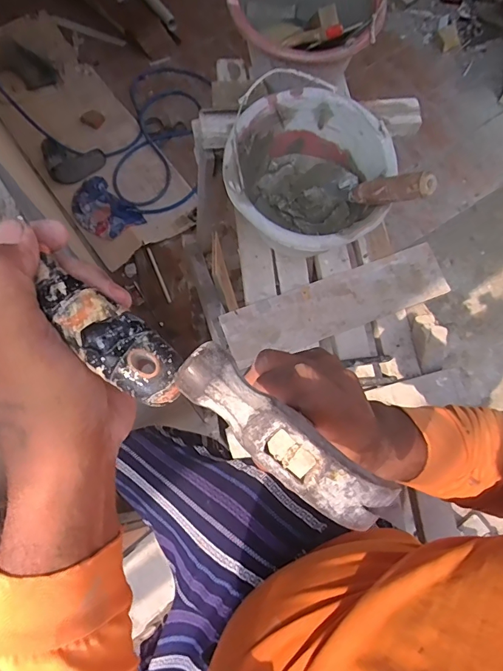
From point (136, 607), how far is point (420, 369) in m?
1.948

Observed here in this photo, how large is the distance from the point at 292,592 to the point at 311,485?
0.882 ft

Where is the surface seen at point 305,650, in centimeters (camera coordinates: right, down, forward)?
(4.4, 25.2, 31.1)

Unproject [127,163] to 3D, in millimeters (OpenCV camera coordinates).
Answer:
(-738, -1025, 2541)

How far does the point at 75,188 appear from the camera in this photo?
98.07 inches

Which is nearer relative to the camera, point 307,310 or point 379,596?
point 379,596

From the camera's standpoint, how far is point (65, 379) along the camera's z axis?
18.9 centimetres

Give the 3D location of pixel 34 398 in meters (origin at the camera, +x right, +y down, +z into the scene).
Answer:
(-0.096, 0.028, 0.184)

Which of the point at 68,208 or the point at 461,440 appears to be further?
the point at 68,208

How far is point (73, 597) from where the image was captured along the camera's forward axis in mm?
208

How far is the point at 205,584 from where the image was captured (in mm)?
531

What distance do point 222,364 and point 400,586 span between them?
222 mm

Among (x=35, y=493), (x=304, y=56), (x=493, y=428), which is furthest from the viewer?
(x=304, y=56)

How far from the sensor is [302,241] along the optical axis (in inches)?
22.81

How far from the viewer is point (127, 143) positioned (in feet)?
8.615

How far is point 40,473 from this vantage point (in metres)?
0.194

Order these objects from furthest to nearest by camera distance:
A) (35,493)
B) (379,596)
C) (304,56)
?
(304,56) > (379,596) > (35,493)

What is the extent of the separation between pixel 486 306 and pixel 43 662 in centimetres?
266.7

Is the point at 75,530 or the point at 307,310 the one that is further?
the point at 307,310

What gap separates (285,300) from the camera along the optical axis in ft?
2.322

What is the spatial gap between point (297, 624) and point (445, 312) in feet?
7.556

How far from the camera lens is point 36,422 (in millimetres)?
185

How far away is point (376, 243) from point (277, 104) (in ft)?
0.922
